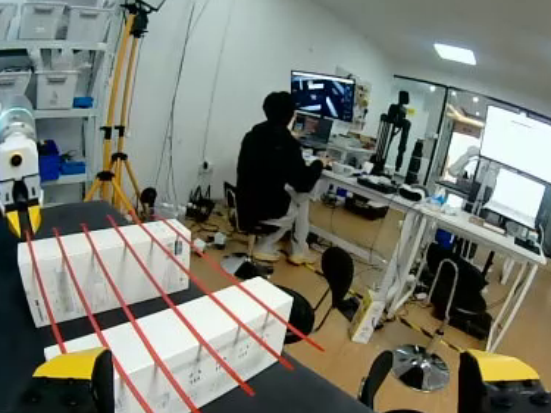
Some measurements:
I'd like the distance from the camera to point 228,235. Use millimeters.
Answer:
2539 millimeters
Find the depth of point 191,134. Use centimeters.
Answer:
285.6 centimeters
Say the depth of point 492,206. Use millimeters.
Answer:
1573 millimeters
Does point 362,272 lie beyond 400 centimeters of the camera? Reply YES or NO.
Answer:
NO
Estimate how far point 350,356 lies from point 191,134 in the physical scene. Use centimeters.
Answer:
236.5 centimeters
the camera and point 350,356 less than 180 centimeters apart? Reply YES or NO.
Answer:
YES
